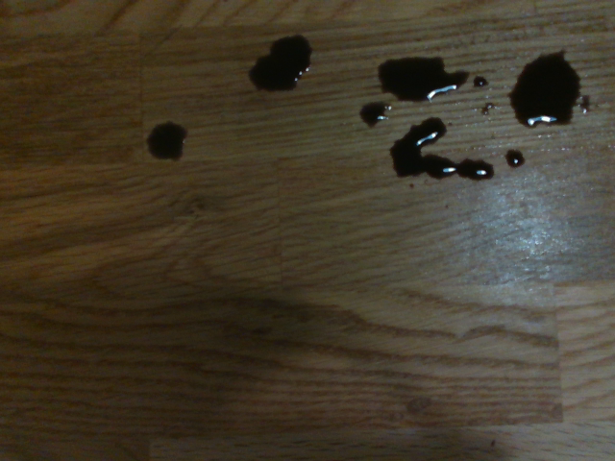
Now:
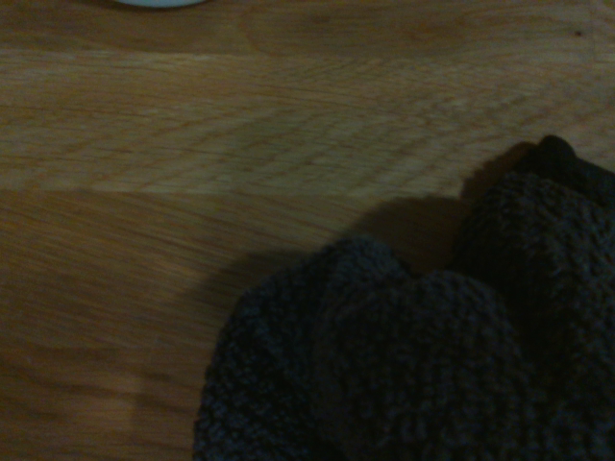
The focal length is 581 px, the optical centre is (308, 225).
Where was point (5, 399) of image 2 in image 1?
out of view
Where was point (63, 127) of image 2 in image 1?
out of view
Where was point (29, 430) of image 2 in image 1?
out of view
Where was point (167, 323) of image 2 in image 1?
out of view
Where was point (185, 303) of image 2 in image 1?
out of view
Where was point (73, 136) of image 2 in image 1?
out of view
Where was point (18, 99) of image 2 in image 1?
out of view
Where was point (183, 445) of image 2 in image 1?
out of view
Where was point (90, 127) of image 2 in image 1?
out of view
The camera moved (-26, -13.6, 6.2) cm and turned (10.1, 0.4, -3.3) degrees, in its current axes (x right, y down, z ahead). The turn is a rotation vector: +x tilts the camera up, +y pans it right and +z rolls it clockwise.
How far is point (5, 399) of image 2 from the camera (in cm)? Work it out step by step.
Same point in image 1: out of view, so can't triangulate
Depth by eye ≈ 18.5 cm
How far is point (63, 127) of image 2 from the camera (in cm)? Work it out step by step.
Same point in image 1: out of view, so can't triangulate
Depth by eye ≈ 20.6 cm
